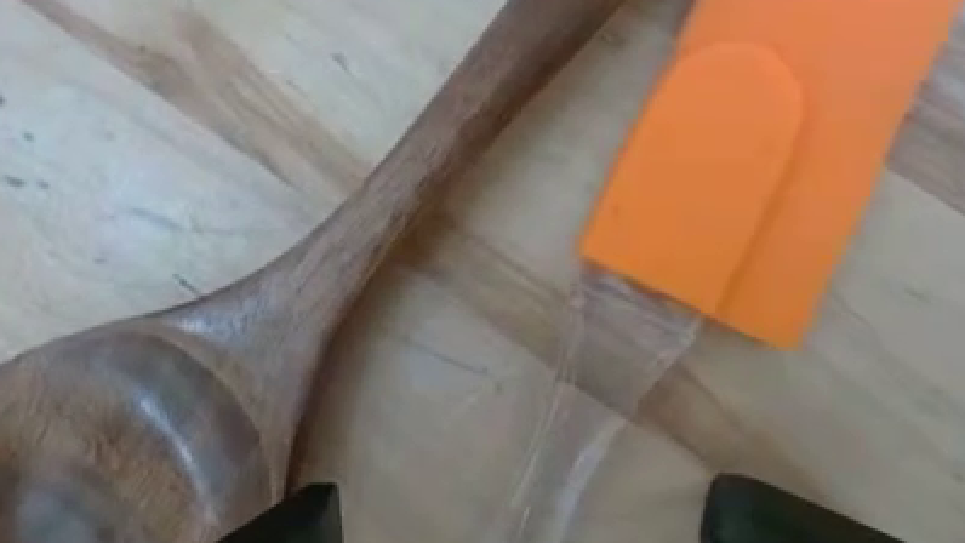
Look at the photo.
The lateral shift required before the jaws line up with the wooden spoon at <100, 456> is 54 mm to the left.
